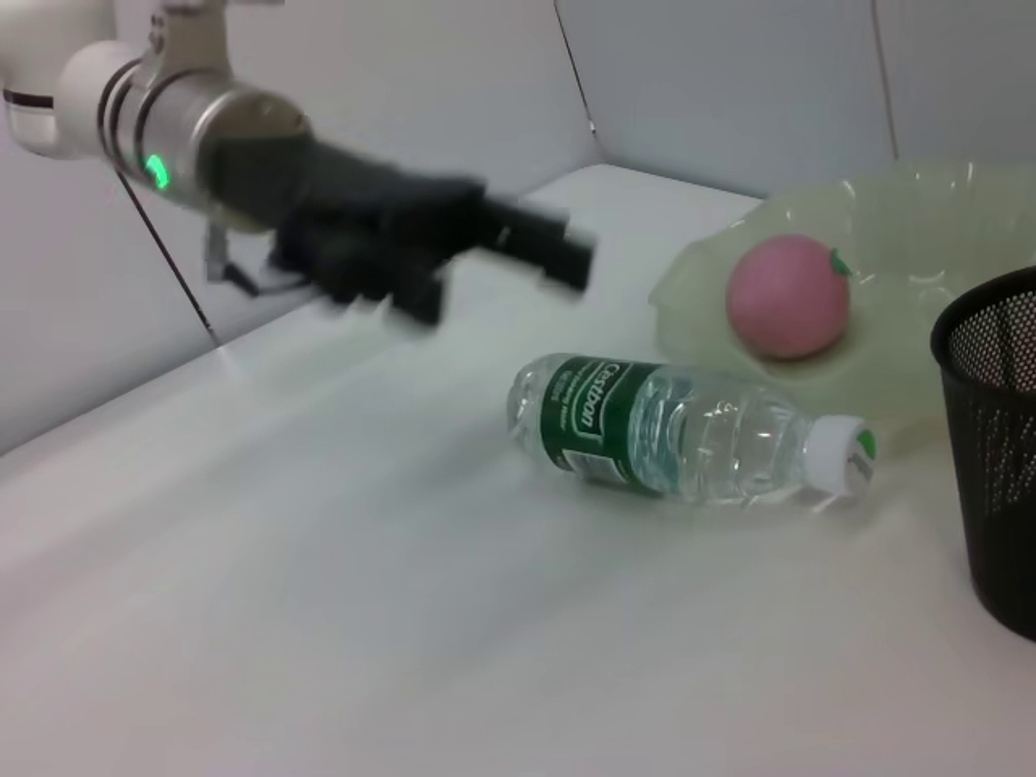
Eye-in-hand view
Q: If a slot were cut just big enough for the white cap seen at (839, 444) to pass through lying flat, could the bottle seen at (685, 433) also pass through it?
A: no
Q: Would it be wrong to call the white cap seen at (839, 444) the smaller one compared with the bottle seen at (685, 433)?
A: no
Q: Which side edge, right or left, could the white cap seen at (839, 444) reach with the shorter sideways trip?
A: right
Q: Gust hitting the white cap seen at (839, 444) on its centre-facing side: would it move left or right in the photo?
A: right
